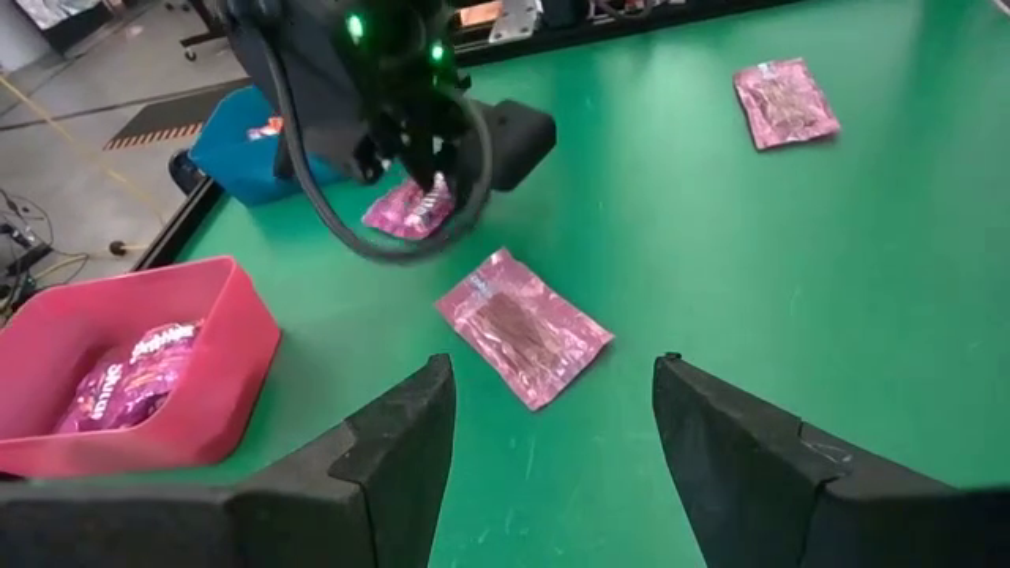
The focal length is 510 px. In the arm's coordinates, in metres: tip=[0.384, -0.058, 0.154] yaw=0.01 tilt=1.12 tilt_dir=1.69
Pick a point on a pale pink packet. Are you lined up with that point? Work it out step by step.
Pale pink packet: pixel (531, 333)
Spot straight below the gripper: below the picture
Error right in the picture ≈ -0.033 m
Error up in the picture ≈ 0.132 m
Picture right, in the arm's axes = (cos(yaw), sin(yaw)) = (cos(0.01), sin(0.01)) = (1.000, 0.010)
Picture up, in the arm's axes = (-sin(yaw), cos(yaw)) = (-0.010, 1.000)
Move = error right × picture right + error up × picture up = -0.033 × (1.000, 0.010) + 0.132 × (-0.010, 1.000) = (-0.034, 0.132) m
New position = tip + move = (0.384, -0.058) + (-0.034, 0.132) = (0.350, 0.074) m
Distance to move = √((-0.034)² + 0.132²) = 0.136 m
Lined up (within 0.02 m)? 0.136 ≥ 0.02, so no
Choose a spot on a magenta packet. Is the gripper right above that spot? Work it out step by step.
Magenta packet: pixel (407, 212)
Spot straight below the gripper: below the picture
Error right in the picture ≈ -0.128 m
Error up in the picture ≈ 0.267 m
Picture right, in the arm's axes = (cos(yaw), sin(yaw)) = (cos(0.01), sin(0.01)) = (1.000, 0.010)
Picture up, in the arm's axes = (-sin(yaw), cos(yaw)) = (-0.010, 1.000)
Move = error right × picture right + error up × picture up = -0.128 × (1.000, 0.010) + 0.267 × (-0.010, 1.000) = (-0.131, 0.266) m
New position = tip + move = (0.384, -0.058) + (-0.131, 0.266) = (0.253, 0.208) m
Distance to move = √((-0.131)² + 0.266²) = 0.297 m
Lined up (within 0.02 m)? 0.297 ≥ 0.02, so no
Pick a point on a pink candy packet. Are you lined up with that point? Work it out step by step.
Pink candy packet: pixel (791, 117)
Spot straight below the gripper: below the picture
Error right in the picture ≈ 0.170 m
Error up in the picture ≈ 0.285 m
Picture right, in the arm's axes = (cos(yaw), sin(yaw)) = (cos(0.01), sin(0.01)) = (1.000, 0.010)
Picture up, in the arm's axes = (-sin(yaw), cos(yaw)) = (-0.010, 1.000)
Move = error right × picture right + error up × picture up = 0.170 × (1.000, 0.010) + 0.285 × (-0.010, 1.000) = (0.167, 0.287) m
New position = tip + move = (0.384, -0.058) + (0.167, 0.287) = (0.551, 0.229) m
Distance to move = √(0.167² + 0.287²) = 0.332 m
Lined up (within 0.02 m)? 0.332 ≥ 0.02, so no
